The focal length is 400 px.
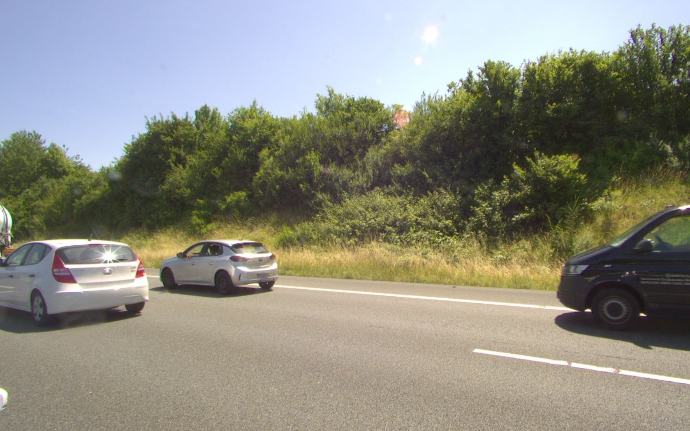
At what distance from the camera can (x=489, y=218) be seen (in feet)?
60.3

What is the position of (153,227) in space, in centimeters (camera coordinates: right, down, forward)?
(-1607, 104, 3479)

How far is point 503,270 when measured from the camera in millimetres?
13465

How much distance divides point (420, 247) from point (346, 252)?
3.26m

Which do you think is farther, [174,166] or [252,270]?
[174,166]

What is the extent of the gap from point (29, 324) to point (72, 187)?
147 feet

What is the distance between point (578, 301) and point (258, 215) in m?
25.2

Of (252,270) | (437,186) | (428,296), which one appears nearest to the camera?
(428,296)

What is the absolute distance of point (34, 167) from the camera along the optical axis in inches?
2231

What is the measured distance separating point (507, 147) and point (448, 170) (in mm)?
3332

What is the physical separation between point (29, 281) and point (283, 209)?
70.8 feet

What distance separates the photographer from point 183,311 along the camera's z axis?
8.42 m

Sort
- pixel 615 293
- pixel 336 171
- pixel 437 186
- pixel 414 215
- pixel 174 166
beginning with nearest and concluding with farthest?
1. pixel 615 293
2. pixel 414 215
3. pixel 437 186
4. pixel 336 171
5. pixel 174 166

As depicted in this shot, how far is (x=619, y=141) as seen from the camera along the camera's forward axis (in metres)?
19.7

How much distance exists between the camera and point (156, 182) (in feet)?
118

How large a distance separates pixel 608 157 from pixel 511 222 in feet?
23.8

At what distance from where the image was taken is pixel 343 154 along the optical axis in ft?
90.9

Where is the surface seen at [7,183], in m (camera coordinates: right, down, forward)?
(-42.53, -3.77, 53.46)

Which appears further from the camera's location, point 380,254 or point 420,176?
point 420,176

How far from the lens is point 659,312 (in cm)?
578

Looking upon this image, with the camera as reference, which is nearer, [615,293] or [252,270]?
[615,293]

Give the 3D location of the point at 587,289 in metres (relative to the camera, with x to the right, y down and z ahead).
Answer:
(3.95, 1.16, 6.33)

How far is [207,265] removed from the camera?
11306 millimetres
